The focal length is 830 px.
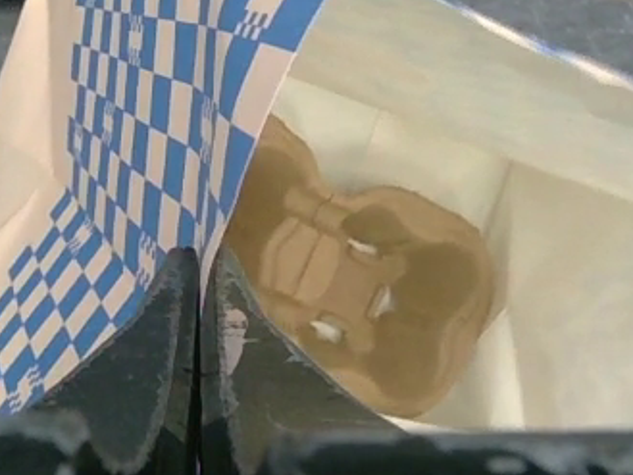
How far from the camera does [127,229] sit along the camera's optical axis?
0.17 m

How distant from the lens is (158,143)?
0.15 meters

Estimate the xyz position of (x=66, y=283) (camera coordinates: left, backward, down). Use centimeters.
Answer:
(6.2, -20.1, 1.1)

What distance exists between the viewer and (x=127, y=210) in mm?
171

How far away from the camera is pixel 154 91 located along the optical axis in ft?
0.50

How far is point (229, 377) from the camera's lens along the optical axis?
90mm

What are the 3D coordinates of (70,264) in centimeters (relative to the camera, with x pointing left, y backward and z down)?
(6.2, -20.2, 0.7)

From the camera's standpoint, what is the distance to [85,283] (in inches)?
7.57

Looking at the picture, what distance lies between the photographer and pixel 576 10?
0.63 m

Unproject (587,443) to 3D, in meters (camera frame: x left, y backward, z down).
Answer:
(-0.011, -0.035, 0.008)

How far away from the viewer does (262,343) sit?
0.10 metres

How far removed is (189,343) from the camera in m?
0.10
